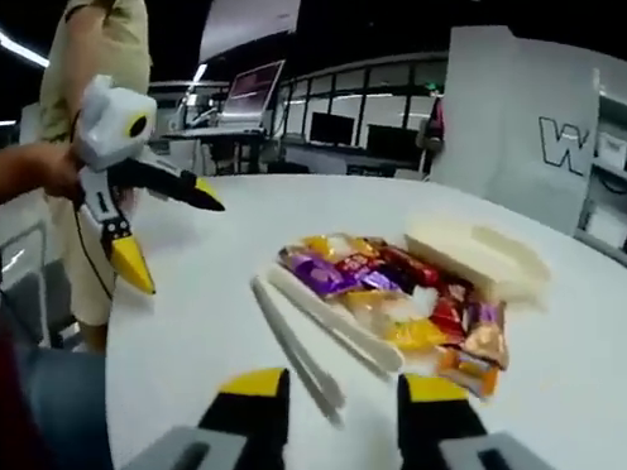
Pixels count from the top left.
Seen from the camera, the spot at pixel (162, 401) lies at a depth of 0.101 m.
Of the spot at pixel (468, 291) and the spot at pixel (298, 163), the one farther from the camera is the spot at pixel (298, 163).
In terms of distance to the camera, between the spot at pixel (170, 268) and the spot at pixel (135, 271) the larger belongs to the spot at pixel (170, 268).
